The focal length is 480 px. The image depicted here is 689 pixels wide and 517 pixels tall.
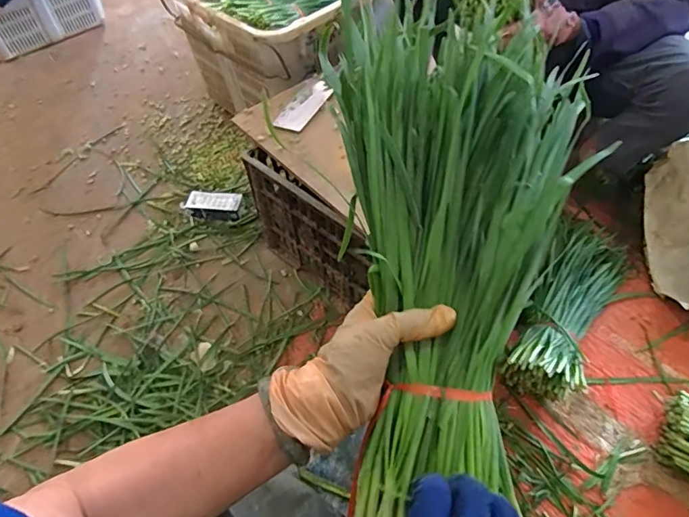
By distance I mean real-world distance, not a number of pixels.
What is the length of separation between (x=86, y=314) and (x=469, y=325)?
965 millimetres

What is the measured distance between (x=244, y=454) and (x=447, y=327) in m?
0.17

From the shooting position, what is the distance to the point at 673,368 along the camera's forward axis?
0.92 meters

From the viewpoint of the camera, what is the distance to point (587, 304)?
3.093 feet

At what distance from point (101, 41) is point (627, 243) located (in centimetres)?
185.0

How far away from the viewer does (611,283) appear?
98.3cm

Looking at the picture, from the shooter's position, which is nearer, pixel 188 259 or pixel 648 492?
pixel 648 492

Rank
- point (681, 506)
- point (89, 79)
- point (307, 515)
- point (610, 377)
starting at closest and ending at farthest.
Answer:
1. point (307, 515)
2. point (681, 506)
3. point (610, 377)
4. point (89, 79)

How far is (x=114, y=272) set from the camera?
113.2cm

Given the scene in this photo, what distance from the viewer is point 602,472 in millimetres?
809

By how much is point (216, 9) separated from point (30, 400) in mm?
919

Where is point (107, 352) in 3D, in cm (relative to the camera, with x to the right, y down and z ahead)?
(-48.3, 19.3, 99.7)

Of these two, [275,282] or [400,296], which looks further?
[275,282]

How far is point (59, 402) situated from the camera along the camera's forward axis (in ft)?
3.08

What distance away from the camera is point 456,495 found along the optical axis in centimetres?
27.6

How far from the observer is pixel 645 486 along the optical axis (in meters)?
0.81

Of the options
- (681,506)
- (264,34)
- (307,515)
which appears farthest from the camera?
(264,34)

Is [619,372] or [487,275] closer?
[487,275]

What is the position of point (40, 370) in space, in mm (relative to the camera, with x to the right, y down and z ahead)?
(-609, 225, 981)

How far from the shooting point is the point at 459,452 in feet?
1.08

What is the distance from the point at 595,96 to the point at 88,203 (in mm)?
1234

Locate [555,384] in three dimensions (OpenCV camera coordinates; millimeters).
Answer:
(377, 224, 854)

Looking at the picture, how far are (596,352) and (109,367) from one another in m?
0.97
